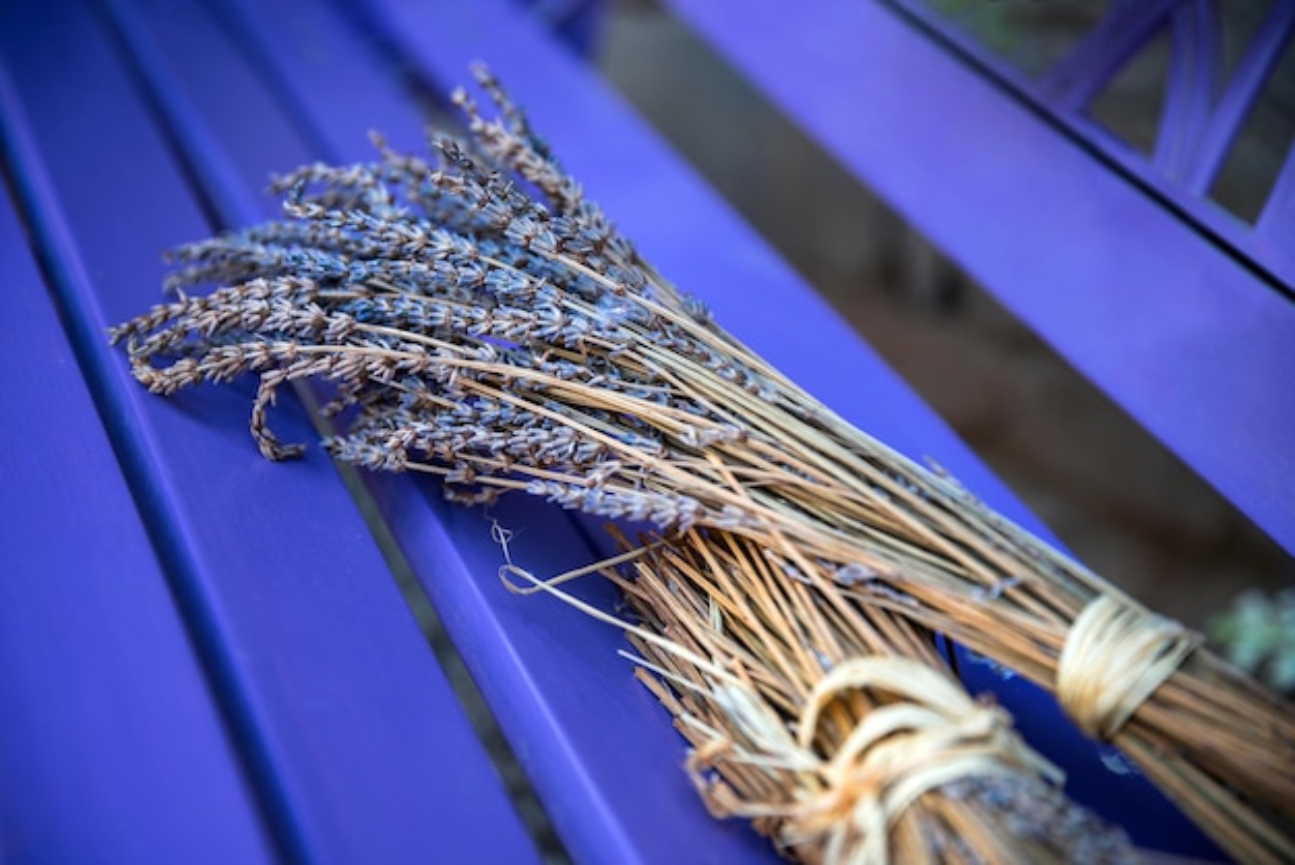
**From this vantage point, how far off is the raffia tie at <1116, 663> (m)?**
That's 0.38 m.

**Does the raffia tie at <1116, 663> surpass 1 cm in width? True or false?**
True

